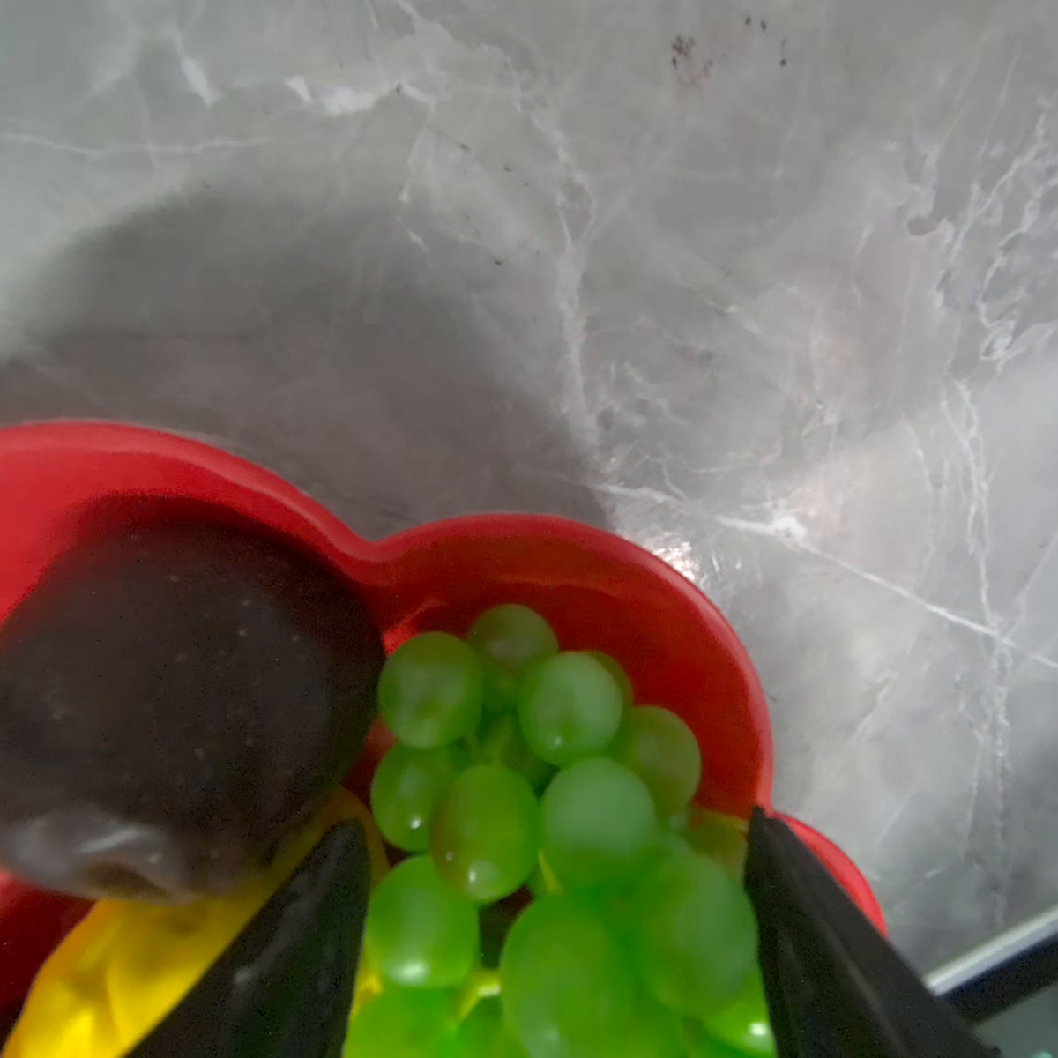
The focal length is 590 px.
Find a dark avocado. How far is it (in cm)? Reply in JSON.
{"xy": [156, 707], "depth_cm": 8.1}
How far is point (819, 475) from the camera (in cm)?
15.3
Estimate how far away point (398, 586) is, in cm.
10.4
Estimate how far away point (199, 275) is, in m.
0.12
